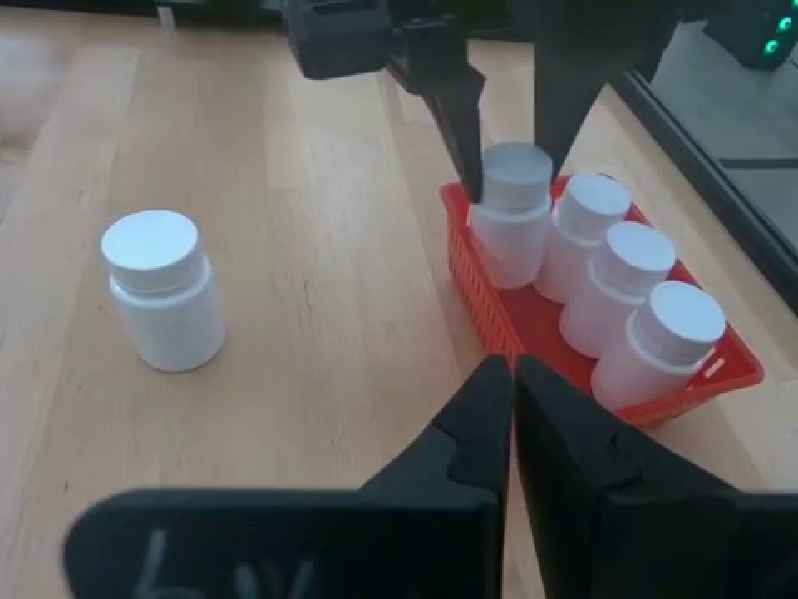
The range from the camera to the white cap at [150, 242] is 21.7 cm.
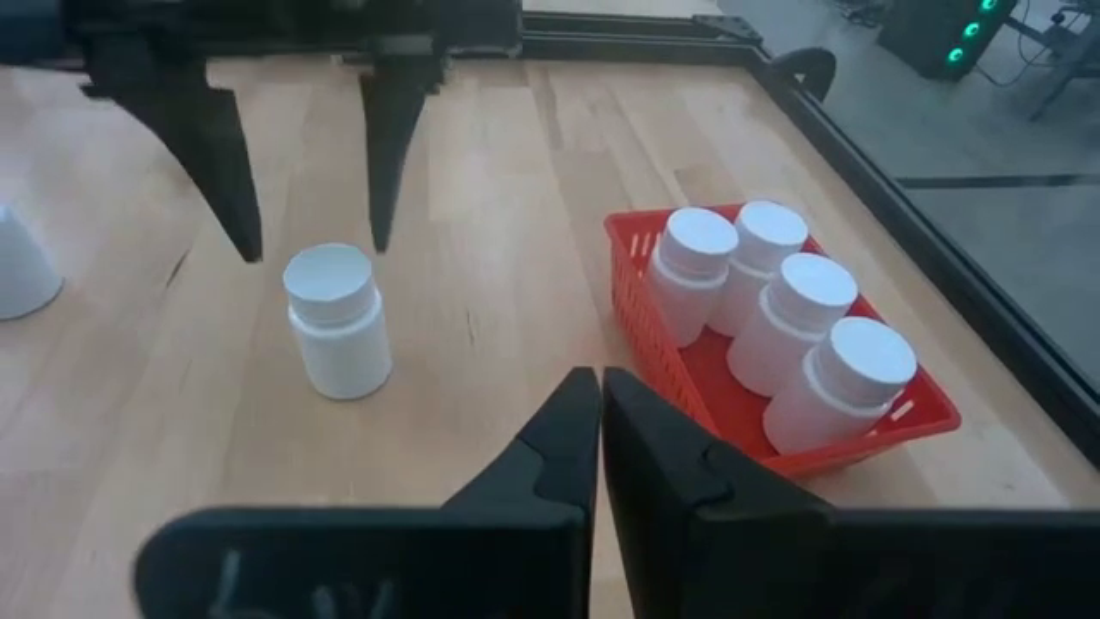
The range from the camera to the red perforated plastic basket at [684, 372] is 23.9 cm.
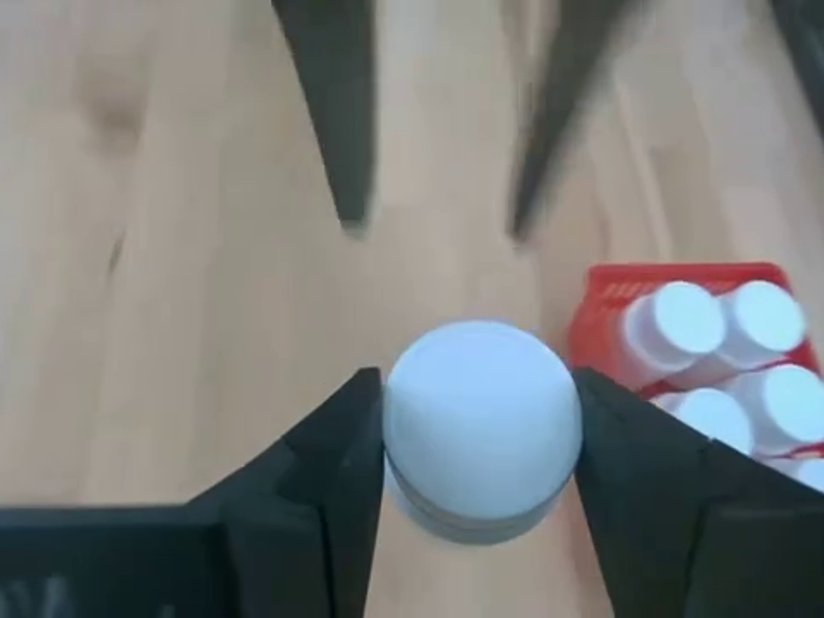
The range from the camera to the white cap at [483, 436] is 9.4 cm.
